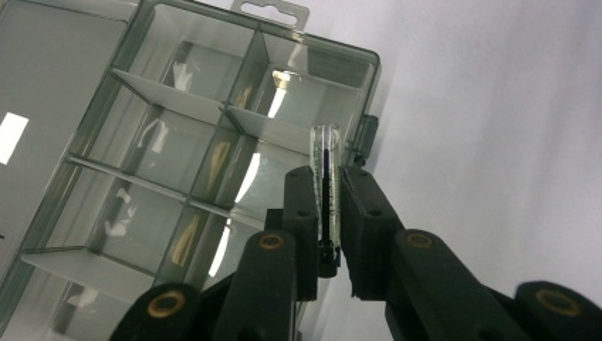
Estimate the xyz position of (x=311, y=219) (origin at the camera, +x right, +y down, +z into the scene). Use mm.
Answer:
(2, 12, 73)

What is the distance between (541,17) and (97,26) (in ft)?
0.934

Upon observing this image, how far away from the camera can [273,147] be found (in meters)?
0.184

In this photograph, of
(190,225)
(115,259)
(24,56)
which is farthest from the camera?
(24,56)

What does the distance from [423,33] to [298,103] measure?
91mm

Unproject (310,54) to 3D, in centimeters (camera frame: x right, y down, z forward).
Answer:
(0.5, -6.3, 16.7)

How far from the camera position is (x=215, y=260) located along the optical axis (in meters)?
0.174

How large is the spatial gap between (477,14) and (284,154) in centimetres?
15.1

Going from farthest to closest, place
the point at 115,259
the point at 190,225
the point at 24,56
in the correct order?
1. the point at 24,56
2. the point at 115,259
3. the point at 190,225

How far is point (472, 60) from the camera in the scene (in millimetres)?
189

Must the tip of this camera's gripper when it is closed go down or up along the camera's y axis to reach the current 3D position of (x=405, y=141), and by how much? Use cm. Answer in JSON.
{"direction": "up", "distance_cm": 2.5}

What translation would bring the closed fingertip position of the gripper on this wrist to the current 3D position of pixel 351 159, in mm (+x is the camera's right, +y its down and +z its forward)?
(14, -13, 34)

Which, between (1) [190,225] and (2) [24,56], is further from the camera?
(2) [24,56]

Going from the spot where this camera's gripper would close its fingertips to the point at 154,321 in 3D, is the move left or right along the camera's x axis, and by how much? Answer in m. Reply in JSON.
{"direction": "left", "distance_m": 0.033}

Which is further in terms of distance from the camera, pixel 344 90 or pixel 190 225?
pixel 344 90

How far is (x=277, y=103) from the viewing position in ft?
0.620

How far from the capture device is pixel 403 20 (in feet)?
0.642

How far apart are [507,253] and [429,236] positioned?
13.3 centimetres

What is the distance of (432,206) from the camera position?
0.574 feet

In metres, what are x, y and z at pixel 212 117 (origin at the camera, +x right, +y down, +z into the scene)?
(-0.050, -0.030, 0.172)

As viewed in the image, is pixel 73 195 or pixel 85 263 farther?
pixel 73 195

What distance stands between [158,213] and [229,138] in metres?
0.064

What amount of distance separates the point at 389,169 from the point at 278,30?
0.321 ft

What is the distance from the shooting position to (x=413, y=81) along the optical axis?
0.188m

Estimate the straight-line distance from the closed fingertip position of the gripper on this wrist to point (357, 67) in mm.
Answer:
82

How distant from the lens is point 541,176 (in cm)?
17.6

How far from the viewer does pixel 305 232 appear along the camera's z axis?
0.242ft
